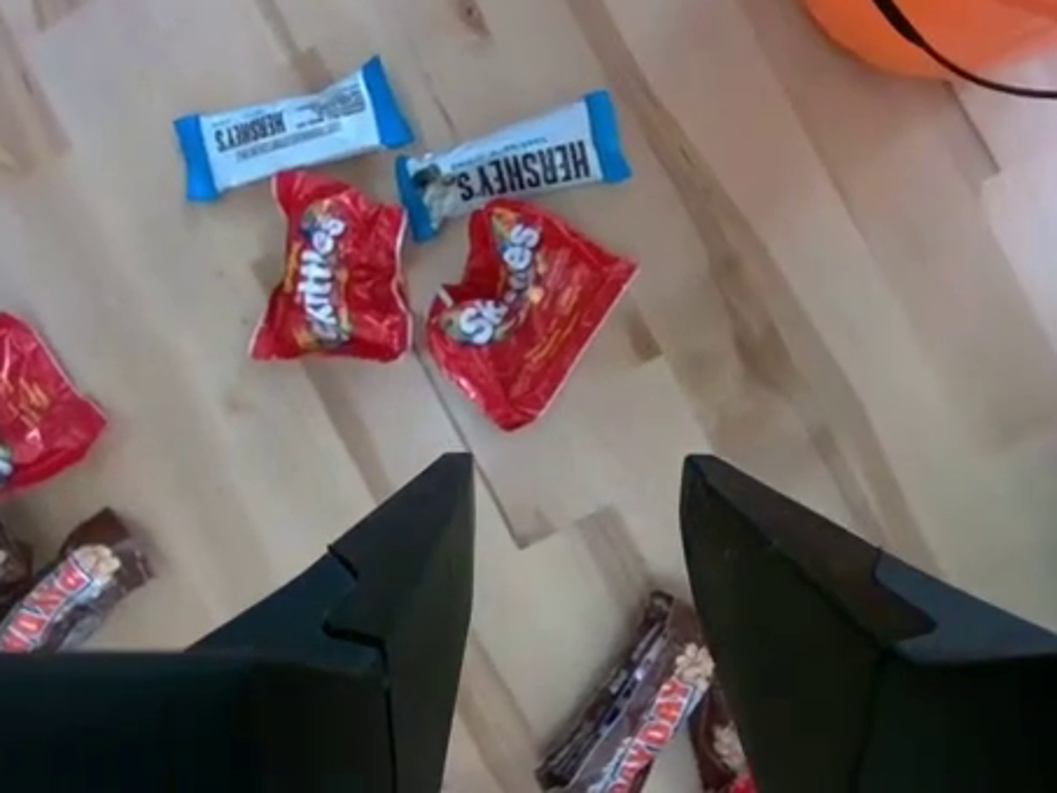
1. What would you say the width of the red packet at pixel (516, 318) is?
0.053 meters.
